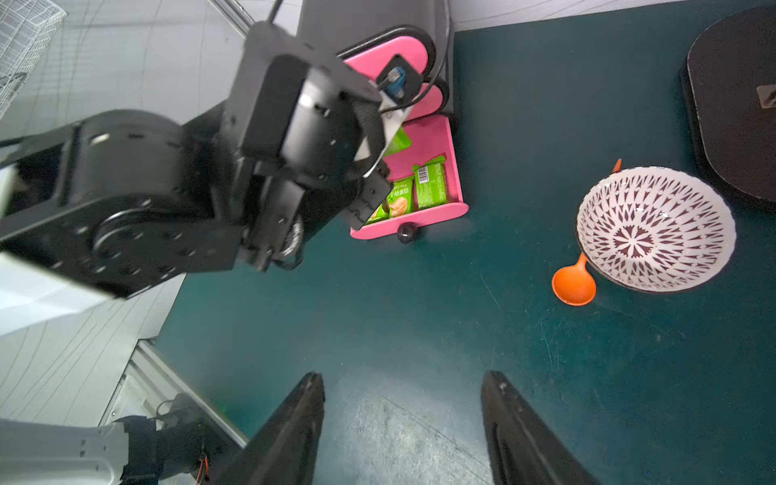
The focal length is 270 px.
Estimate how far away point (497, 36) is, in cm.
46.8
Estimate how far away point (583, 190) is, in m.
0.340
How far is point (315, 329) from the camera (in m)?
0.431
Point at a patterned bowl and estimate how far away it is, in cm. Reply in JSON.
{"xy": [588, 252], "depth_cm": 28.3}
